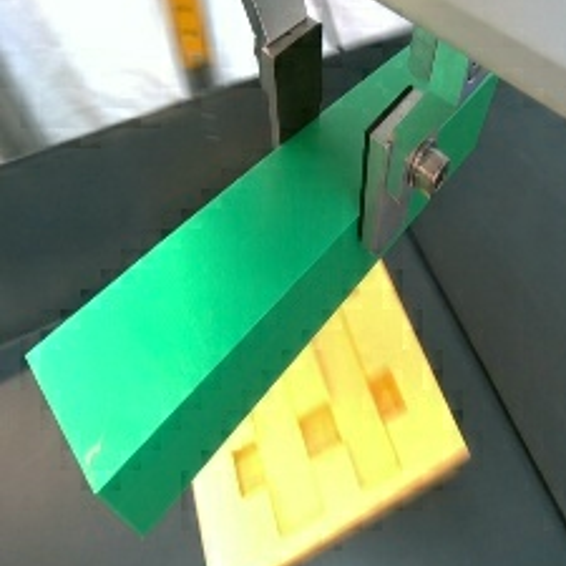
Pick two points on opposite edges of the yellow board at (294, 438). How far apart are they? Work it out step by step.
Physical size: about 22.6 cm
Endpoints: (197, 497), (426, 361)
Size in pixels = sqrt((426 - 197)^2 + (497 - 361)^2) = 266 px
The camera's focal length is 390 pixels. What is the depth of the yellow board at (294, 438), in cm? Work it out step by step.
Distance = focal length * physical size / size in pixels = 390 * 22.6 / 266 = 33.1 cm
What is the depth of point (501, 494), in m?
0.38
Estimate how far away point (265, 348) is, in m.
0.13
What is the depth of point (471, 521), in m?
0.37
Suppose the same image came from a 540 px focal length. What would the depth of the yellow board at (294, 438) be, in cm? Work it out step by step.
Distance = focal length * physical size / size in pixels = 540 * 22.6 / 266 = 45.9 cm
